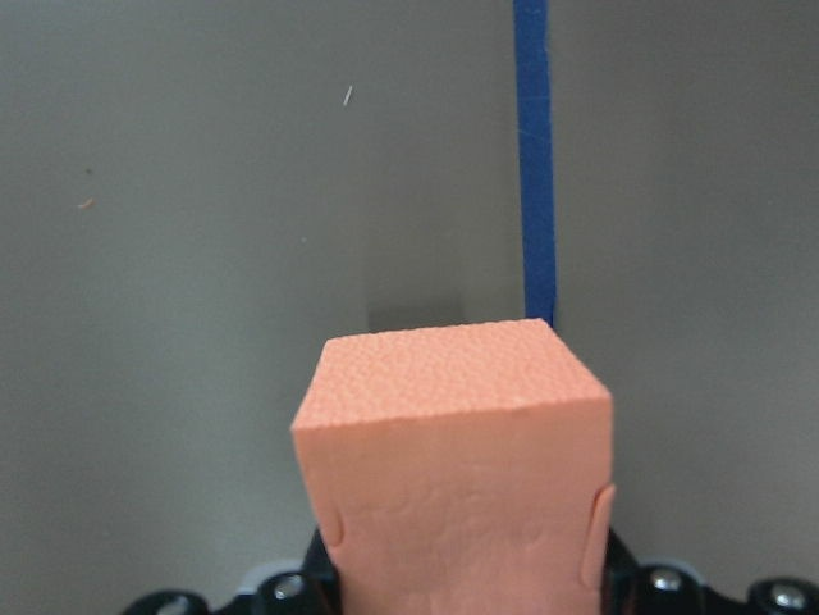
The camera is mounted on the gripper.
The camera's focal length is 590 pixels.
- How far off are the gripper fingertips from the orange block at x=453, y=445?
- Something like 0.056 meters.
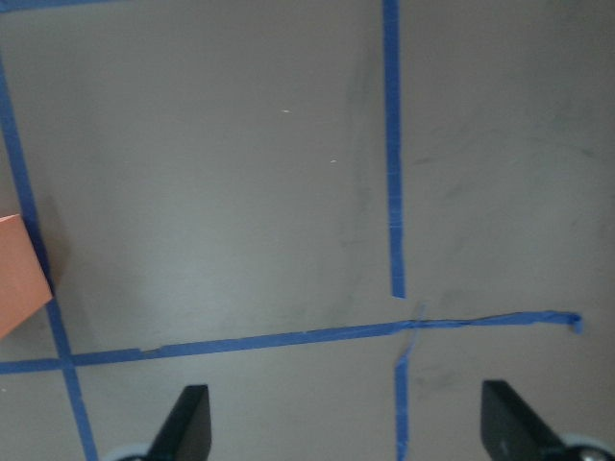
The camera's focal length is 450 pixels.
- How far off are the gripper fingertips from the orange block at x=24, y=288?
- Something like 0.230 meters.
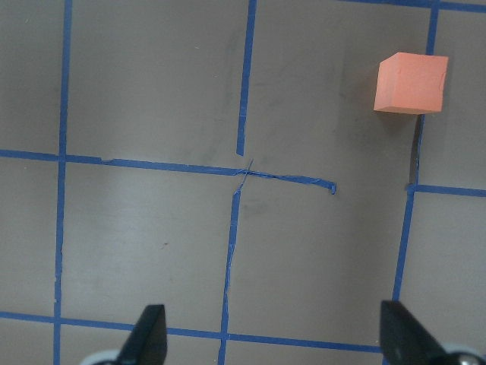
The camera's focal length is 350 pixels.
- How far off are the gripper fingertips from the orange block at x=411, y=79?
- Something like 0.355 meters.
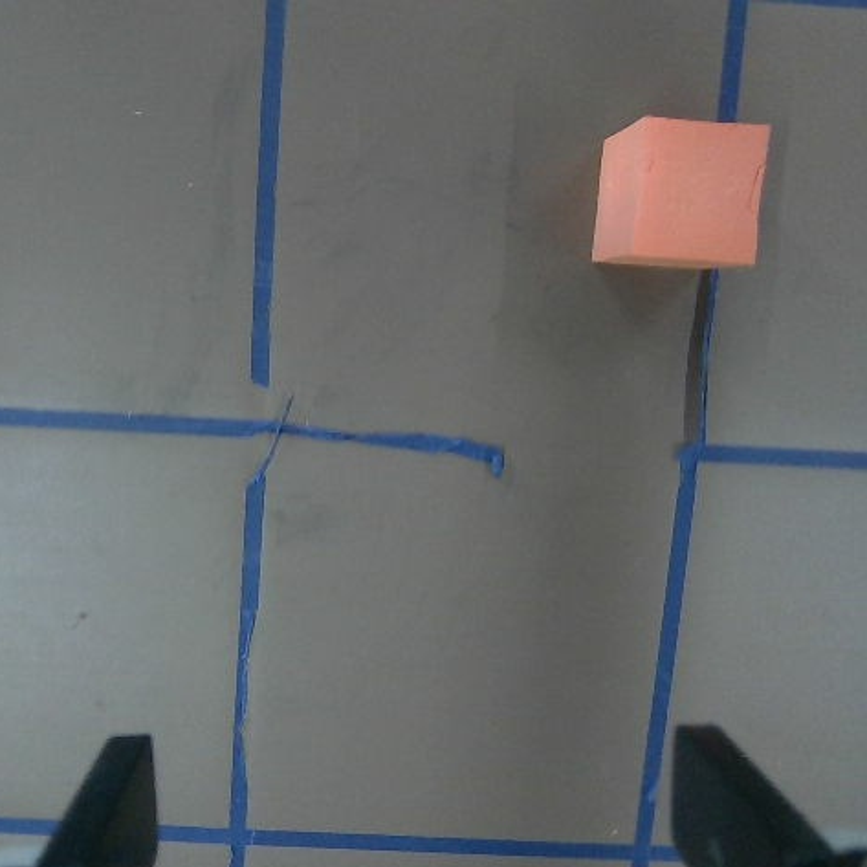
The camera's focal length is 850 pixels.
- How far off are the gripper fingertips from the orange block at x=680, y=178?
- Something like 0.323 meters.
